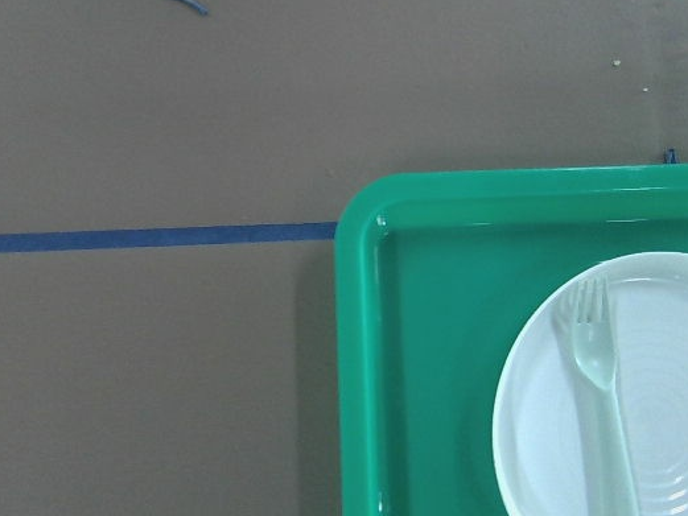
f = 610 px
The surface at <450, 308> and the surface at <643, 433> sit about 120 mm from each other.
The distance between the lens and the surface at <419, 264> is 334 mm.
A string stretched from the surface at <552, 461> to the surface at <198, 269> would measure 212 mm.
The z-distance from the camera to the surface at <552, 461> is 321 mm.
